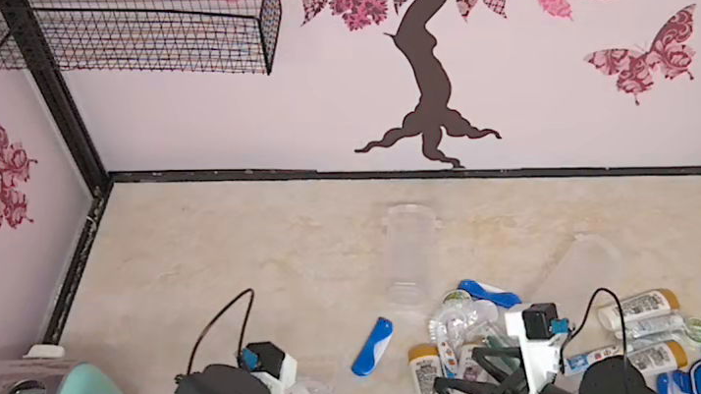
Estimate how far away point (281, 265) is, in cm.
111.3
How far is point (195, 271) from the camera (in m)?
1.112
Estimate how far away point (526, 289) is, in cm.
107.5
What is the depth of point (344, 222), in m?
1.180
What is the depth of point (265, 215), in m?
1.191
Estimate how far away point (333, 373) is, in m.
0.988
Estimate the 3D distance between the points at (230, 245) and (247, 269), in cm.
6.6
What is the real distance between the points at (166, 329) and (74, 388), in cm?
27.6
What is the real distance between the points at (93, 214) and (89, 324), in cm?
27.5
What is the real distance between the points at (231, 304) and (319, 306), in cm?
53.1
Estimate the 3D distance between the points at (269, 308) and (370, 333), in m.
0.164
